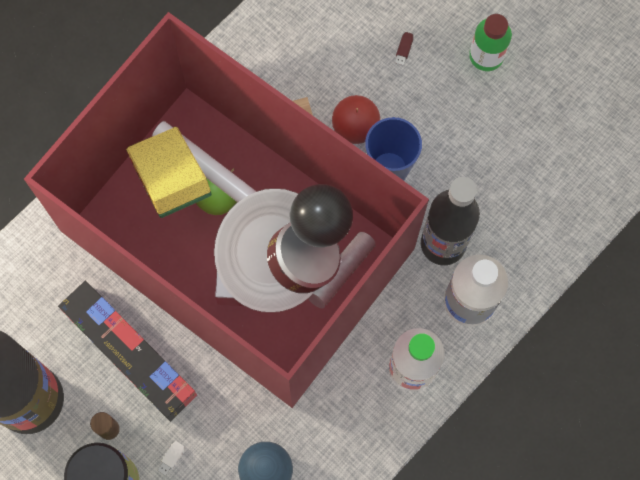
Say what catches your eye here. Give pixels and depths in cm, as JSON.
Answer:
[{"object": "sponge", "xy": [169, 172], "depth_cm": 153.4}, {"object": "cup", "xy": [394, 145], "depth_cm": 167.7}]

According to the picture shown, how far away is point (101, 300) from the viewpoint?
160.9 cm

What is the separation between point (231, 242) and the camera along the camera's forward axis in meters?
1.524

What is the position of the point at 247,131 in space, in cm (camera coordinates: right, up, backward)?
(-9.6, 14.4, -170.5)

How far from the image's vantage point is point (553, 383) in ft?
7.611

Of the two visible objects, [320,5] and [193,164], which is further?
[320,5]

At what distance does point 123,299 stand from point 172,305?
0.448ft

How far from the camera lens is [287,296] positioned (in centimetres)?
155.4

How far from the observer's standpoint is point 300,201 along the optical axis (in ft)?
4.814

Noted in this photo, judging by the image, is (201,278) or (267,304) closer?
(267,304)

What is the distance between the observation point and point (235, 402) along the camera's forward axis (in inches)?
63.61

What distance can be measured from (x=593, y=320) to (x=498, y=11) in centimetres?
79.1

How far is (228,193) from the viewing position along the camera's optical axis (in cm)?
160.7

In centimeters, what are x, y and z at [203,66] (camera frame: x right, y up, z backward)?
(-14.4, 21.4, -158.7)

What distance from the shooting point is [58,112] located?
2.453 meters

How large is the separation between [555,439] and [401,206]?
0.918m

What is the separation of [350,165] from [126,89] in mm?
284

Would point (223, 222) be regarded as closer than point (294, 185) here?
Yes
